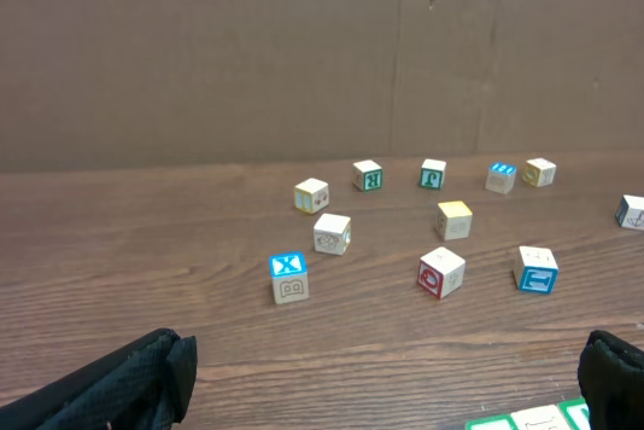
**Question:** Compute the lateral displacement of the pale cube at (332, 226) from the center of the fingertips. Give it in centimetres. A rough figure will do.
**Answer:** 4 to the left

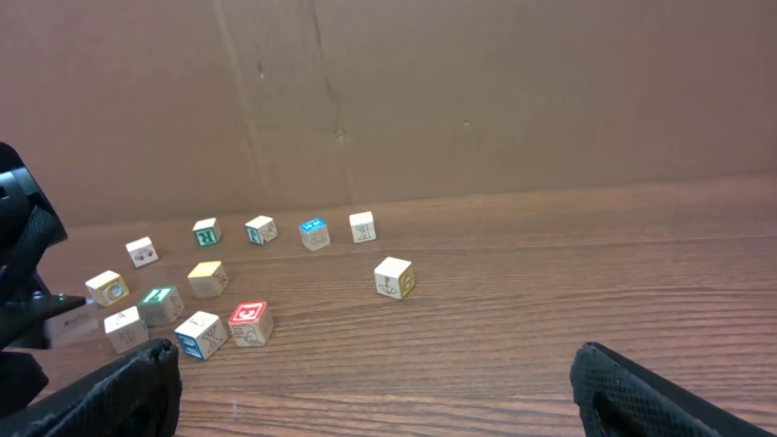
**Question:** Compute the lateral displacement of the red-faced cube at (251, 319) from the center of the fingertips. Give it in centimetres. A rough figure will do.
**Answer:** 13 to the left

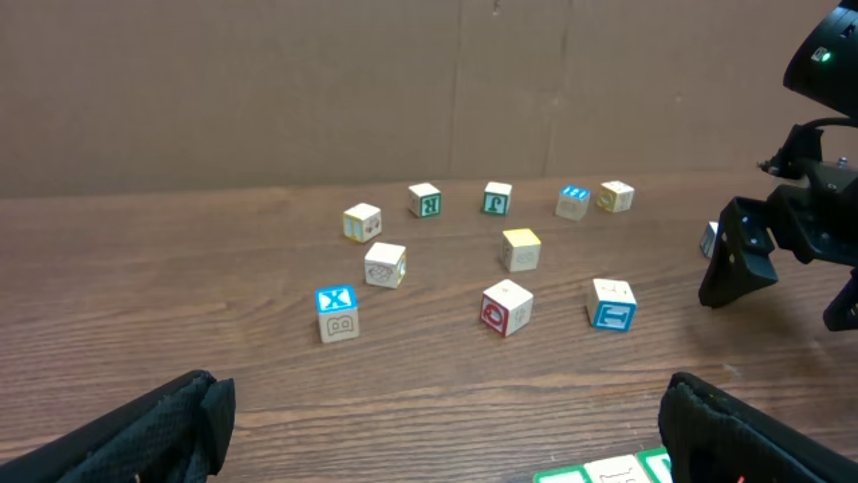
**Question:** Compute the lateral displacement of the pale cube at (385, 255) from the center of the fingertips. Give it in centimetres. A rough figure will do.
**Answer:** 4 to the left

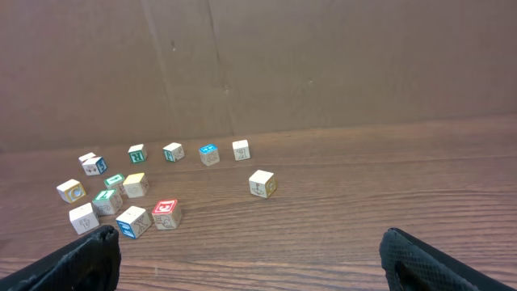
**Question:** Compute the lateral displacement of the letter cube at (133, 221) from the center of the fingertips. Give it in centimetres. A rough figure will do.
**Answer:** 17 to the left

